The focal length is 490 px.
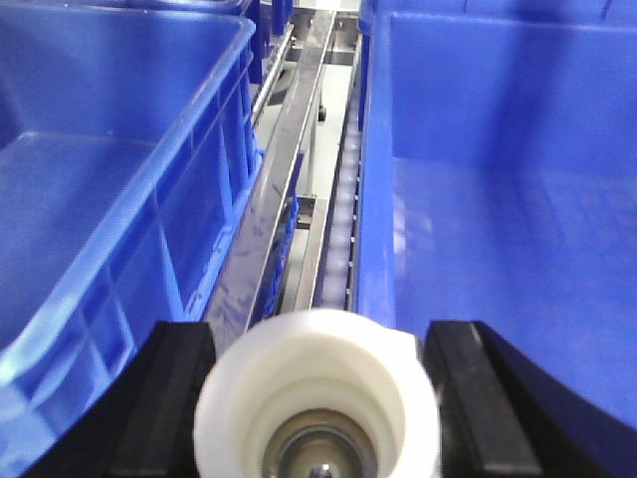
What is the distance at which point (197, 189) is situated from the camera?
0.407 meters

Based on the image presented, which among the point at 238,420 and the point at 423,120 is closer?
the point at 238,420

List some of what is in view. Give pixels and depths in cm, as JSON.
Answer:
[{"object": "box", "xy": [499, 228], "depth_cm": 49.2}, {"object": "white valve", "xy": [316, 373], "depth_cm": 10.7}]

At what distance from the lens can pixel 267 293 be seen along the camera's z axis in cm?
41.9

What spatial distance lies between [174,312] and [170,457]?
320mm

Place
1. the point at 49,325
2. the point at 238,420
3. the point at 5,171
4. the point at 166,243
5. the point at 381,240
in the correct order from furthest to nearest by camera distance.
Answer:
the point at 5,171, the point at 166,243, the point at 381,240, the point at 49,325, the point at 238,420

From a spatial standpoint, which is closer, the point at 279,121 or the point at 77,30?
the point at 77,30

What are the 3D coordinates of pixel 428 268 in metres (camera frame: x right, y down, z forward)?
(0.101, 0.042, 0.454)

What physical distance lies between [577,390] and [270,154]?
367 millimetres

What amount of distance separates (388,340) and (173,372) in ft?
0.141

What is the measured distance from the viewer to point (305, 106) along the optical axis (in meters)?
0.651

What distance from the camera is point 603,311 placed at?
0.421 metres

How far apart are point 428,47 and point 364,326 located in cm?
42.6

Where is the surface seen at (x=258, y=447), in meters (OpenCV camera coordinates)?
(-0.012, 0.047, 0.103)

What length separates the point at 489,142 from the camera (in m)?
0.535

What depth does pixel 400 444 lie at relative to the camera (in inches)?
3.46

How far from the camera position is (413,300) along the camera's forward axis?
428 millimetres

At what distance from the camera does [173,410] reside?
0.083 m
